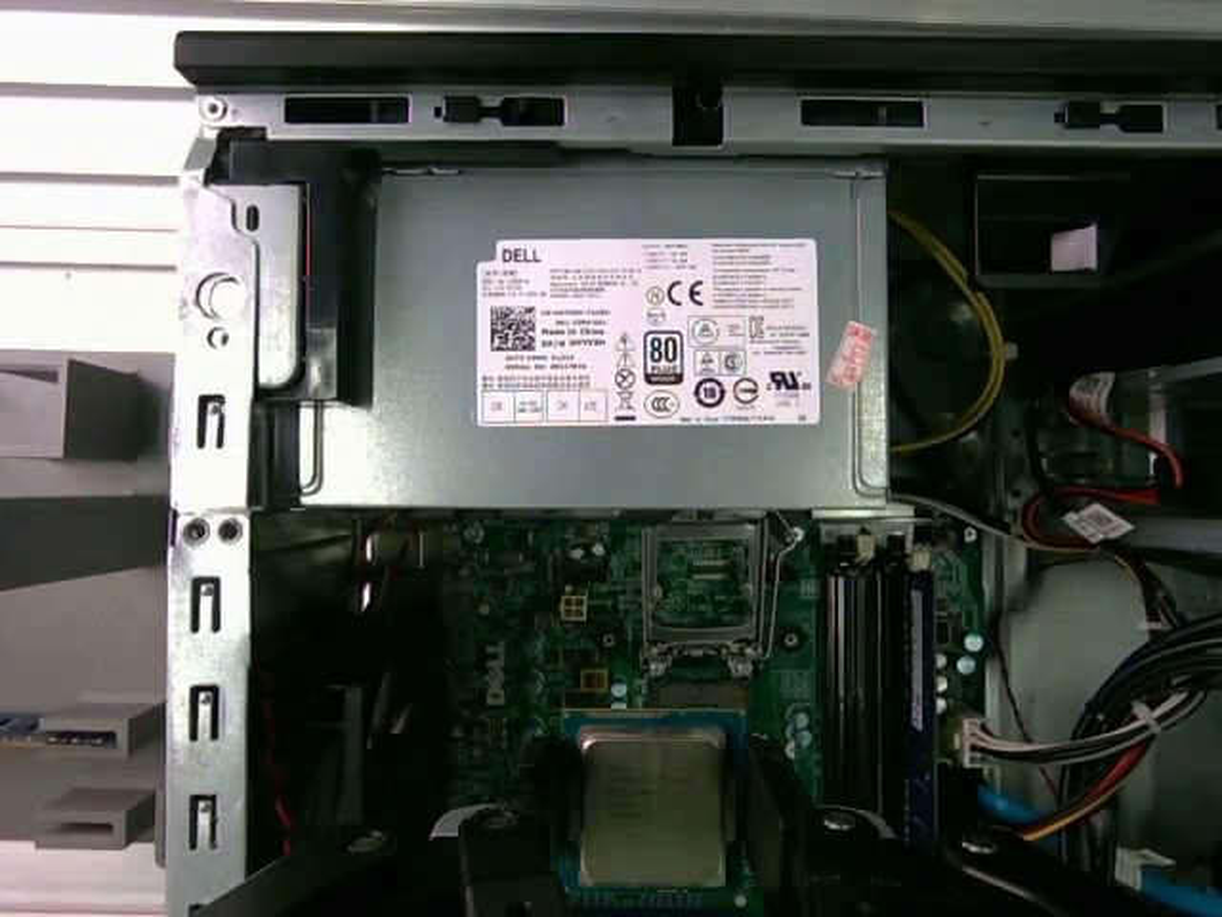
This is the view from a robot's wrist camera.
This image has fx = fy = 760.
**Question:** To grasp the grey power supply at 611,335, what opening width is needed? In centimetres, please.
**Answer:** About 7.7cm

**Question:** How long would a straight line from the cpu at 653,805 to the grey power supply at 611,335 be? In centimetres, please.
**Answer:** About 10.0cm

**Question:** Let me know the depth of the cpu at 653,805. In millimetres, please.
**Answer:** About 151mm

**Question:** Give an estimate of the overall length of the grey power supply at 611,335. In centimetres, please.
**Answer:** About 11.6cm

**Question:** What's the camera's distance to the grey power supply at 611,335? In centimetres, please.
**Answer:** About 17.1cm

